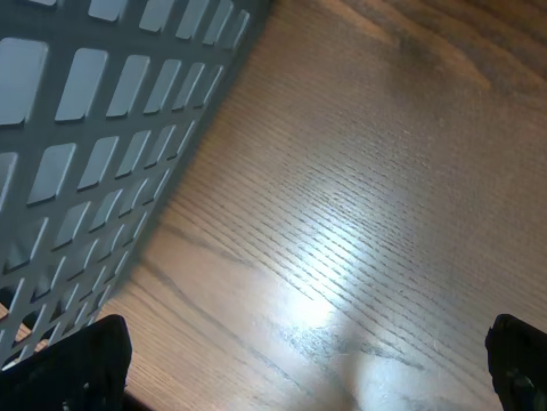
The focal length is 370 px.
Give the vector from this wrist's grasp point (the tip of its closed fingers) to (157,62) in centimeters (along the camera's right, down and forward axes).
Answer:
(-5.3, -9.1, 5.7)

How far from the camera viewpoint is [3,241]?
14.3 centimetres

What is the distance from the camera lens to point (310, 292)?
27.3 cm

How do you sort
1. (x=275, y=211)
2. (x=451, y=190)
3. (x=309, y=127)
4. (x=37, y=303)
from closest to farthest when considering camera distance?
(x=37, y=303) < (x=451, y=190) < (x=309, y=127) < (x=275, y=211)

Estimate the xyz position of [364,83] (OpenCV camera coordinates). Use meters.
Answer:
(0.057, -0.075, 0.226)

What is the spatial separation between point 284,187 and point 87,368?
18.9 cm

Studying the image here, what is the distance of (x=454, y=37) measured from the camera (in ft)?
0.66

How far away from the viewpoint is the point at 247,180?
0.27m

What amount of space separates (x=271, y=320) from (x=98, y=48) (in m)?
0.23

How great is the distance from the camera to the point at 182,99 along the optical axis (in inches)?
7.73

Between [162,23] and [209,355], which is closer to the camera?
[162,23]

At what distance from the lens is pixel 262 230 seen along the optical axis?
276mm

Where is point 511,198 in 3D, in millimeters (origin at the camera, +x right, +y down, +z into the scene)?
(142, -4, 208)

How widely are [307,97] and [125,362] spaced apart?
18.9 centimetres

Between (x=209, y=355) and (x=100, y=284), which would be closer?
(x=100, y=284)

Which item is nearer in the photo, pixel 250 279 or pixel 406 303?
pixel 406 303

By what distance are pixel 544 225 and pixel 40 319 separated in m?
0.30

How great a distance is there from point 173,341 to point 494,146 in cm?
29.6

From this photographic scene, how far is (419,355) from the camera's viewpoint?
252 mm

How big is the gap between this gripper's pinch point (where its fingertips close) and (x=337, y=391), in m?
0.22

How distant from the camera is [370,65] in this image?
222mm

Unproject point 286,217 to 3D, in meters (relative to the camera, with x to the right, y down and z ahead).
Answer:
(0.010, 0.009, 0.266)

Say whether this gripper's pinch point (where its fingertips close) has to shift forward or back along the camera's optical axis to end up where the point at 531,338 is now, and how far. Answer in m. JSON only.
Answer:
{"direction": "back", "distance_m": 0.022}

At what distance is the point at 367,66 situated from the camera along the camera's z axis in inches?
8.77

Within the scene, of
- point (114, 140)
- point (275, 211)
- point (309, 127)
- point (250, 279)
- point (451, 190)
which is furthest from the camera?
point (250, 279)

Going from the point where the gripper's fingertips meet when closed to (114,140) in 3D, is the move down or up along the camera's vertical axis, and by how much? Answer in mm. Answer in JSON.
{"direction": "up", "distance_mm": 62}
